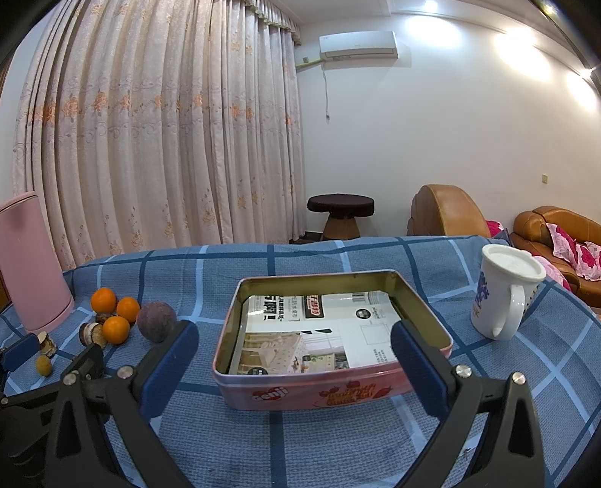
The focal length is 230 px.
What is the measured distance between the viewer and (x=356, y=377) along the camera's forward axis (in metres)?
0.146

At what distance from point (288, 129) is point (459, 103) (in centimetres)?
185.1

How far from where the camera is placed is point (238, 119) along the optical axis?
4.922 feet

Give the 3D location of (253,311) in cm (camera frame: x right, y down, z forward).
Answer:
(-5.9, 8.5, 27.8)

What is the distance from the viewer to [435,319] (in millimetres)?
188

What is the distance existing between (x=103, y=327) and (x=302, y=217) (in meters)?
2.496

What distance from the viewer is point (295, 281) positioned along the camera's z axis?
11.19 inches

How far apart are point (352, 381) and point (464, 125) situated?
262.6cm

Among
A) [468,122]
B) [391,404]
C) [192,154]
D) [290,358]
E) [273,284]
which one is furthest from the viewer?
[468,122]

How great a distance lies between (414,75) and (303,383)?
2.713m

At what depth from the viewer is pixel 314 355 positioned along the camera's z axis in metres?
0.215

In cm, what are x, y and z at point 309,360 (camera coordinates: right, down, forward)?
(1.0, 11.5, 21.0)

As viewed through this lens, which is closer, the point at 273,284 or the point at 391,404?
the point at 391,404

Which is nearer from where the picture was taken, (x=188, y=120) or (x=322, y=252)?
(x=322, y=252)

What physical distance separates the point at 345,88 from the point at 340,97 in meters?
0.120

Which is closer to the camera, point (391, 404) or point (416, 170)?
point (391, 404)

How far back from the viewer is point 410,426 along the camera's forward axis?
127 millimetres

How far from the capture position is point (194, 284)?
1.000 ft

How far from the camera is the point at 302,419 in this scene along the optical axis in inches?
5.78

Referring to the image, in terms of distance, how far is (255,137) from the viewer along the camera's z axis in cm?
172.4

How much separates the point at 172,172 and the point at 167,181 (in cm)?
5.9

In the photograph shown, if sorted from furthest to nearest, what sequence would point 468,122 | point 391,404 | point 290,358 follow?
point 468,122 → point 290,358 → point 391,404

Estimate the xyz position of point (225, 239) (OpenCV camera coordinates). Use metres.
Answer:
(-0.516, -0.034, 1.553)
